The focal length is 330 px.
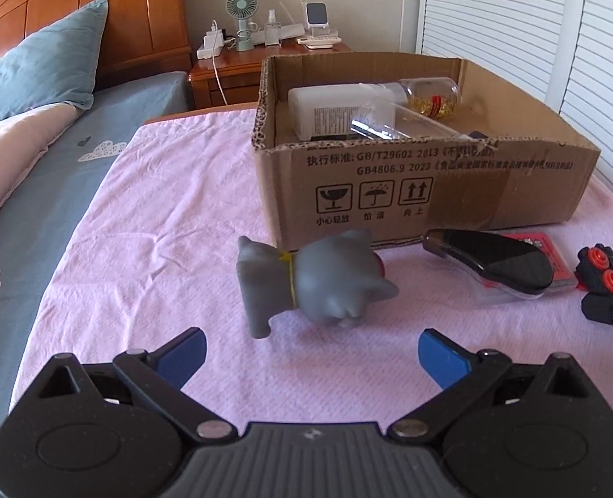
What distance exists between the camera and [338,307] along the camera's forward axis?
14.6cm

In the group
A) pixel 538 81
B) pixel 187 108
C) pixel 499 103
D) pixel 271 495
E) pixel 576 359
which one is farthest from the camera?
pixel 187 108

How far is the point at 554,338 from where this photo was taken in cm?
15.7

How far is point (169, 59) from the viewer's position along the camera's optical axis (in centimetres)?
86.7

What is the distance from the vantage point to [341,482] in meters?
0.045

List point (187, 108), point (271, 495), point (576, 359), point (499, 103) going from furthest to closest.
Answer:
point (187, 108) → point (499, 103) → point (576, 359) → point (271, 495)

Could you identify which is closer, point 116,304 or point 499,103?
point 116,304

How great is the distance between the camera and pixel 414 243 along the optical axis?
216mm

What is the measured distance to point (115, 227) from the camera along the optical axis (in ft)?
0.802

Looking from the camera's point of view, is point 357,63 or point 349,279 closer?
point 349,279

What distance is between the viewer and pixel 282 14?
0.996 meters

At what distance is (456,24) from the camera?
2.655 feet

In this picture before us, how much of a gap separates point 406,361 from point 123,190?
28.2 cm

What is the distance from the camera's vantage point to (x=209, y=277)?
0.675ft

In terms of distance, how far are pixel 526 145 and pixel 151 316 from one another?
25.4 cm

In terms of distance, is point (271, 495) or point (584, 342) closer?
point (271, 495)

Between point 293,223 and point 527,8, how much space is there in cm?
80.9

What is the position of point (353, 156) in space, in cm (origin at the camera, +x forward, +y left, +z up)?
(16.4, -2.4, 4.7)

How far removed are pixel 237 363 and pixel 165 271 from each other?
3.39 inches

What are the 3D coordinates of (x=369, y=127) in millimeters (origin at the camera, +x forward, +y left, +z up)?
(229, -45, 89)

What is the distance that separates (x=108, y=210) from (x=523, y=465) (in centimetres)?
32.1

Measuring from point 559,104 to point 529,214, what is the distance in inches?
20.07

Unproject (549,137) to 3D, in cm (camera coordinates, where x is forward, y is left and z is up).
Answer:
(23.0, -21.8, 10.2)
